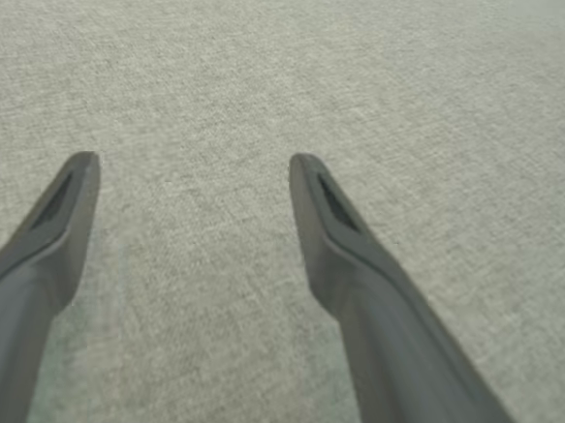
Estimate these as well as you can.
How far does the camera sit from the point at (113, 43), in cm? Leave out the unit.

16.7

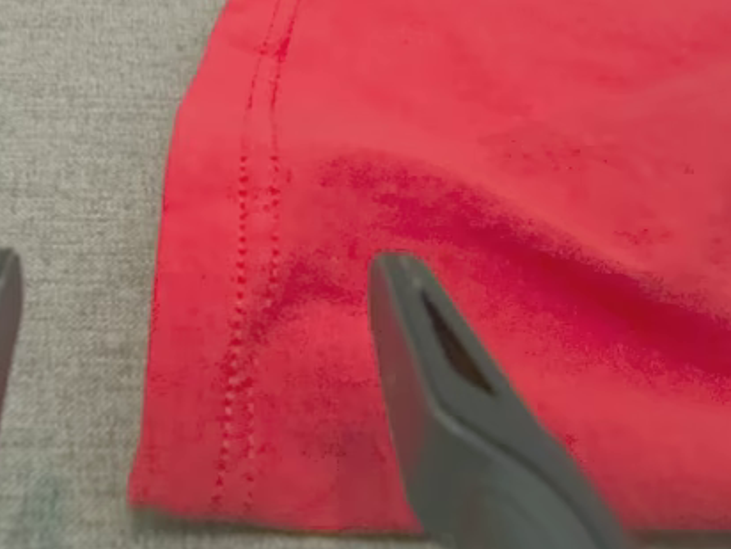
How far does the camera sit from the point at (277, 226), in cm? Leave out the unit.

15.0

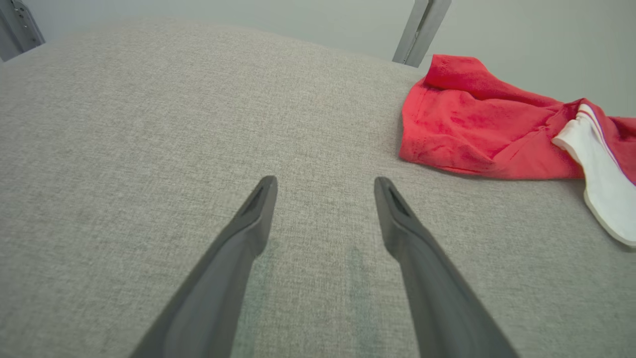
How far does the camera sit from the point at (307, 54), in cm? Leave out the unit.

30.0

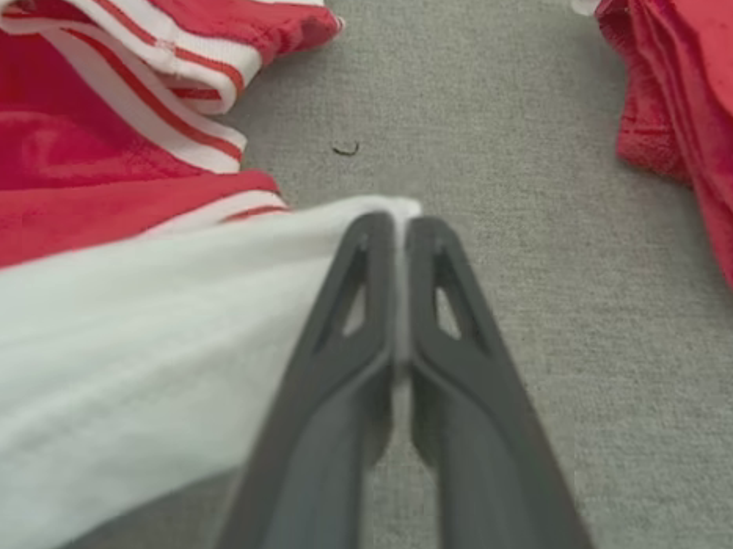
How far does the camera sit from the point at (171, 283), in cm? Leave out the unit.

11.2

